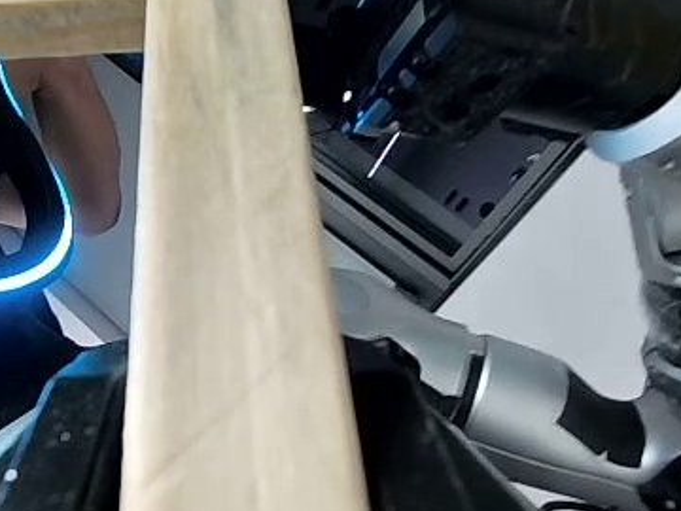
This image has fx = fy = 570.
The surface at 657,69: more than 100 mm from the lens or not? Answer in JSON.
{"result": true}
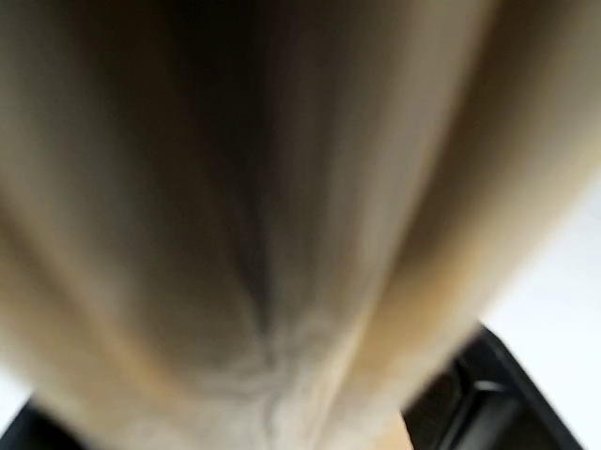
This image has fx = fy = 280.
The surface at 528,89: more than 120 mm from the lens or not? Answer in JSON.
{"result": false}
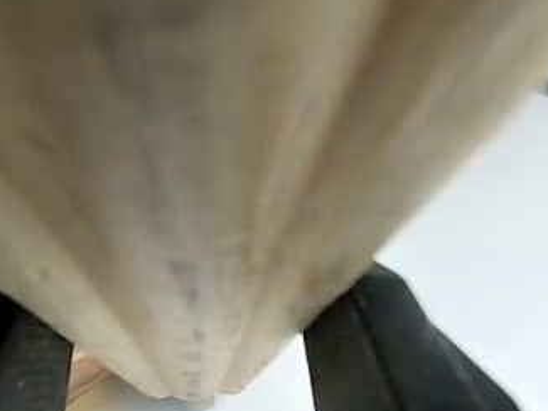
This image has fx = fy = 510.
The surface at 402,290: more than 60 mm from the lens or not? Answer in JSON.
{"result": true}
